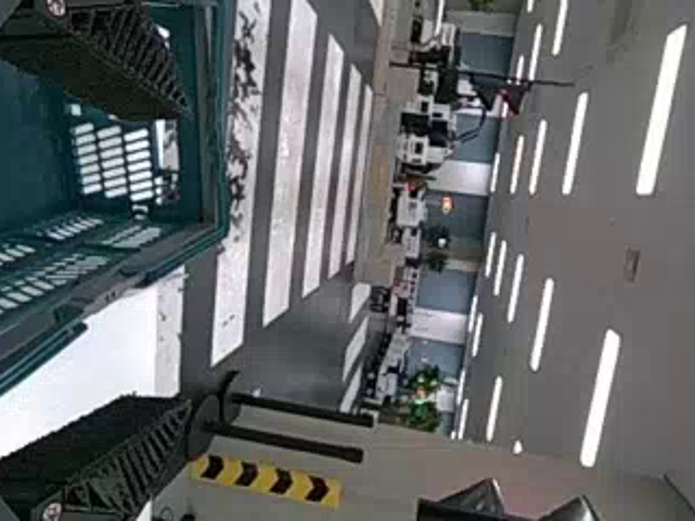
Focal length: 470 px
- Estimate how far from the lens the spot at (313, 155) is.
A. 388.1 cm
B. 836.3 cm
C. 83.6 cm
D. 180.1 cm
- A.
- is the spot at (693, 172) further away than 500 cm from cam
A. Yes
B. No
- B.
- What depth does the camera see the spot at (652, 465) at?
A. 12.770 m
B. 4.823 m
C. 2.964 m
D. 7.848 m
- C.
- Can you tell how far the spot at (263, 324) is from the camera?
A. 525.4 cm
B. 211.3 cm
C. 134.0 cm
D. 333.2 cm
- D.
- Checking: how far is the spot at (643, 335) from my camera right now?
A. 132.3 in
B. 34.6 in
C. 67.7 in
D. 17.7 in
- A.
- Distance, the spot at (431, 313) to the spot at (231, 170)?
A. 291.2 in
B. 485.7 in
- B.
